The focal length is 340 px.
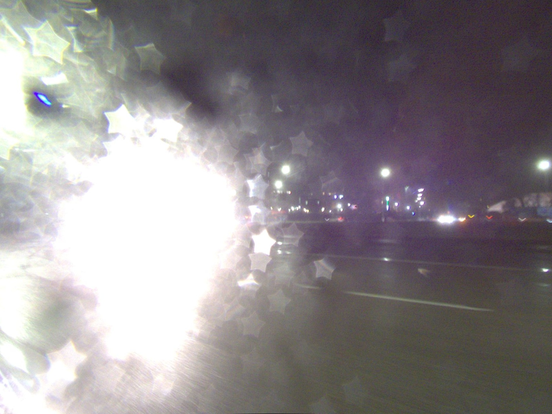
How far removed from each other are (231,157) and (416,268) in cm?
1967

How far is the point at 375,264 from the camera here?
9.14 metres

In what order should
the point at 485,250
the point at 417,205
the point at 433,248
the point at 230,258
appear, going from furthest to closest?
the point at 417,205 → the point at 433,248 → the point at 485,250 → the point at 230,258

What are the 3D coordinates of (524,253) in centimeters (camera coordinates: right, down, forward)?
(801, 145, 1110)

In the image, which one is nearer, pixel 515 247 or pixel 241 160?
pixel 515 247

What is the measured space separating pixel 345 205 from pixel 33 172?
196 feet

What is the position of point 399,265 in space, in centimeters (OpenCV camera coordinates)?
(325, 150, 904)

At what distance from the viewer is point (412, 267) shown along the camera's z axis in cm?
862

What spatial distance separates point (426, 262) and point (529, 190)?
77869mm

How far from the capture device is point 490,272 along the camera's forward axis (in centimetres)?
779

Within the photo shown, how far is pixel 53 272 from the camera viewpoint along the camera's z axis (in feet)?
29.7

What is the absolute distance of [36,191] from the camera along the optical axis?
113 feet

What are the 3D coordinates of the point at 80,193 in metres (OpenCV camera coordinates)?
(-27.10, -1.88, 47.66)

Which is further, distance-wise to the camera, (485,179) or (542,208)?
(542,208)

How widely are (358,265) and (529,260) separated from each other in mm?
4754

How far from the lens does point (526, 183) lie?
73479mm

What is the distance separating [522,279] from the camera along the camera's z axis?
7094mm

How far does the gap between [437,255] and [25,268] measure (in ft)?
40.6

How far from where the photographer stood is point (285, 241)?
59.1 feet

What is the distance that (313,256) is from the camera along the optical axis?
37.0 feet

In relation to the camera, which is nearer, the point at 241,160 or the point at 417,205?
the point at 241,160

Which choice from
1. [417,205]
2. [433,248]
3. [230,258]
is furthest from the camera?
[417,205]

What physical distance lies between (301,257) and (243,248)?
4072 millimetres
